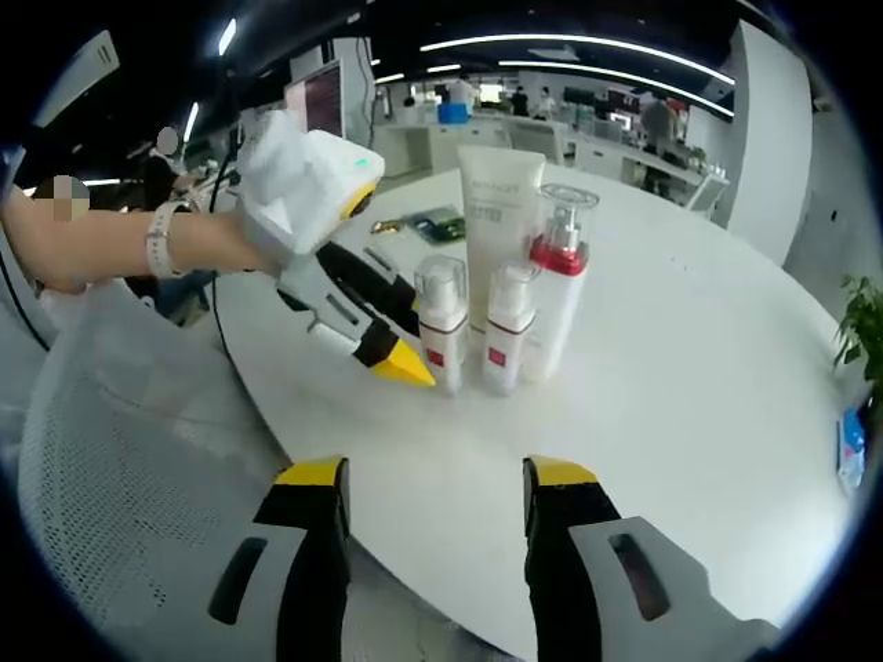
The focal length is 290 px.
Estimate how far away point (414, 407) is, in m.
0.24
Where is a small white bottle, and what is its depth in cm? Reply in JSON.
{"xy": [439, 279], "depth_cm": 17.1}
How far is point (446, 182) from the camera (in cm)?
72.6
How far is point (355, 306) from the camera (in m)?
0.18
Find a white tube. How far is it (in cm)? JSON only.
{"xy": [501, 178], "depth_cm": 17.0}
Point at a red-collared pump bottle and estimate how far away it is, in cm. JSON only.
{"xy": [559, 251], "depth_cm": 16.8}
